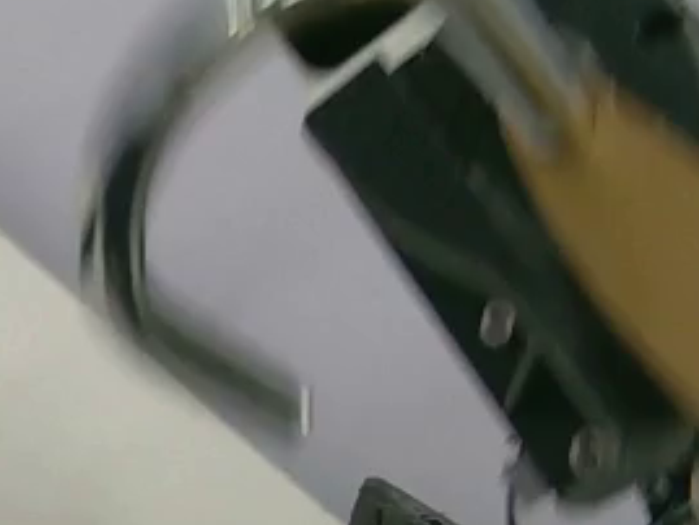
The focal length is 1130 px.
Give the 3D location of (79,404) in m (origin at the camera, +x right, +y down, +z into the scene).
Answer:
(-0.168, 0.088, 0.686)

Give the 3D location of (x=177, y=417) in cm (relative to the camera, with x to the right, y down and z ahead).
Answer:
(-11.5, 10.4, 75.0)

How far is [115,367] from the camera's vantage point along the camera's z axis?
74.2 centimetres

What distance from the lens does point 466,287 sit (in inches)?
8.90

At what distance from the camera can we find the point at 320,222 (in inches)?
30.90

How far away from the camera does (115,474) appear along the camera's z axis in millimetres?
661

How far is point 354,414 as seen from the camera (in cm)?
82.1

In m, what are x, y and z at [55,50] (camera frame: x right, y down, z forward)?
(-0.207, -0.151, 0.787)

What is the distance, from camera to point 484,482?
818 mm

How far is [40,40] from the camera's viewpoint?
78.6 centimetres

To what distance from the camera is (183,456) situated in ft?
2.36

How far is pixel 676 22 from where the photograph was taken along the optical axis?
0.728 feet

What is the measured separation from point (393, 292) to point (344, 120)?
55.4 cm
